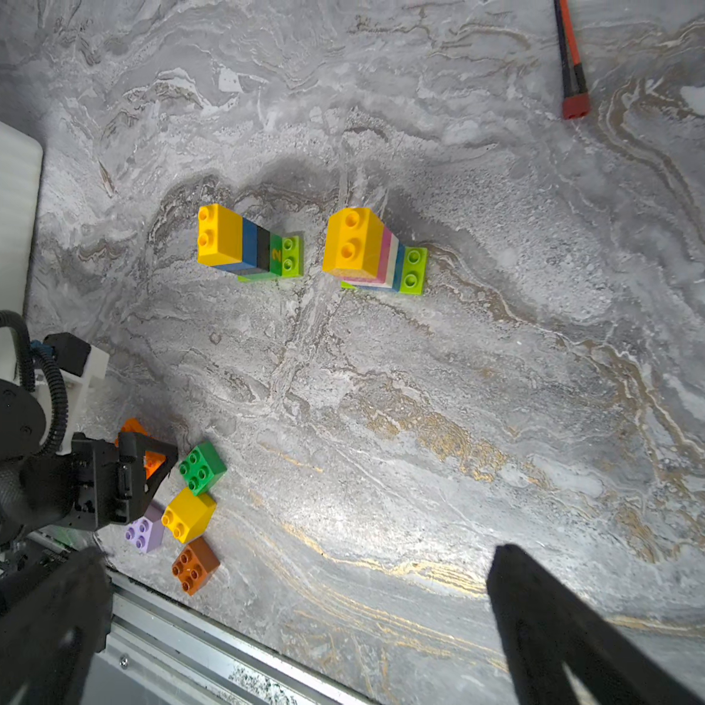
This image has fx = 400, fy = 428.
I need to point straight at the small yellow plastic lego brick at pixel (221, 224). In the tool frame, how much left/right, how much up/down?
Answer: left: 5.8 centimetres and up: 3.7 centimetres
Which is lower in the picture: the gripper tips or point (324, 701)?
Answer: point (324, 701)
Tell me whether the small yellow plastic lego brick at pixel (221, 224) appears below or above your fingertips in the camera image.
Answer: above
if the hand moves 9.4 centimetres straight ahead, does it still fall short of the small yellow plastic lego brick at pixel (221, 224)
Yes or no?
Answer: yes
